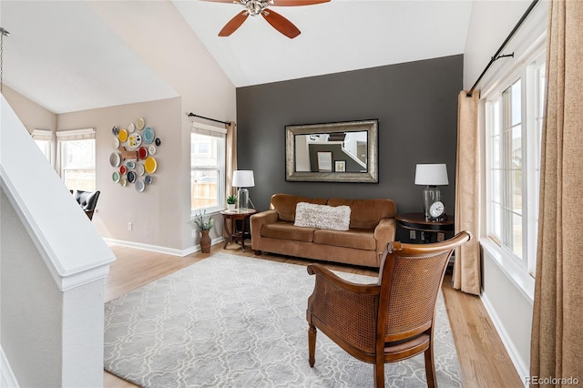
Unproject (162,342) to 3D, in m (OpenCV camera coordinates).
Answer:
(-0.94, 1.09, 2.17)

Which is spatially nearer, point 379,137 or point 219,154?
point 379,137

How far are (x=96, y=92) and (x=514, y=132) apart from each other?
17.9 ft

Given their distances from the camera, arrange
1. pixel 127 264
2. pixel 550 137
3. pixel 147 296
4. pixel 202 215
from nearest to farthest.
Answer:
1. pixel 550 137
2. pixel 147 296
3. pixel 127 264
4. pixel 202 215

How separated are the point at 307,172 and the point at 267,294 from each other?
2365 millimetres

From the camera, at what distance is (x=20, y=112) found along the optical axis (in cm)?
512

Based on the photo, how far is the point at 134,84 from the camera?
4254mm

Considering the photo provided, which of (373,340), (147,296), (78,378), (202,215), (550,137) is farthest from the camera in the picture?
(202,215)

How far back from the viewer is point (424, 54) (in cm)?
403

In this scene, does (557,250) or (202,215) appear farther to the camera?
(202,215)

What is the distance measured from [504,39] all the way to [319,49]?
2.60 m

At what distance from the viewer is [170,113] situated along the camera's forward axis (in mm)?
4371

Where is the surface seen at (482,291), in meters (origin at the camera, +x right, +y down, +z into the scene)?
(1.90, 0.96, 2.95)

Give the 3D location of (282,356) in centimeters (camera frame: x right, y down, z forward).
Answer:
(-6, 111, 202)

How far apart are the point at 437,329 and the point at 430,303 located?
102cm

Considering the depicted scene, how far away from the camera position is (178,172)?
439 cm

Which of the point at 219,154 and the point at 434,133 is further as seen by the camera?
the point at 219,154

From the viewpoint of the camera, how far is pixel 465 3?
134 inches

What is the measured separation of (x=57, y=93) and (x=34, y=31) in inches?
61.0

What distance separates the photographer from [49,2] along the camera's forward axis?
3.20 metres

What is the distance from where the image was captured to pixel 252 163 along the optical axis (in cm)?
539

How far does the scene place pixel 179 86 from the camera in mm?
4289

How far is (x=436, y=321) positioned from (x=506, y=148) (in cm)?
159
